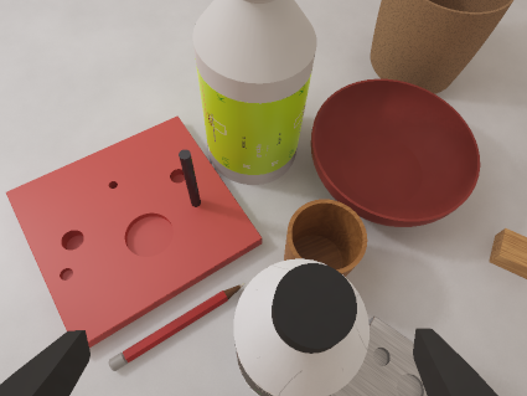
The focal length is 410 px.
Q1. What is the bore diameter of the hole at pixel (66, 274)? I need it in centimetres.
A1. 0.8

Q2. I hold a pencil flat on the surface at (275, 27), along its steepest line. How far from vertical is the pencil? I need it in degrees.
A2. 35

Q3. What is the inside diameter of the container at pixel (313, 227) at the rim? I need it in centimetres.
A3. 4.2

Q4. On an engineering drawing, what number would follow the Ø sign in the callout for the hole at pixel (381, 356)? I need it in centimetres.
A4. 1.0

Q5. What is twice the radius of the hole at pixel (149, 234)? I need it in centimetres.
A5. 3.1

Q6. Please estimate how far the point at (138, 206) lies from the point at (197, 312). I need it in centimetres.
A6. 8.4

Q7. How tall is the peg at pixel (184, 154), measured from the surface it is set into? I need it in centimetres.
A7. 6.1

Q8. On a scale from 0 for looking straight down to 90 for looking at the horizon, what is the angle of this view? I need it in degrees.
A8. 27

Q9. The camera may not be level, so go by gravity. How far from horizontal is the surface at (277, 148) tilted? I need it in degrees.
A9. 90

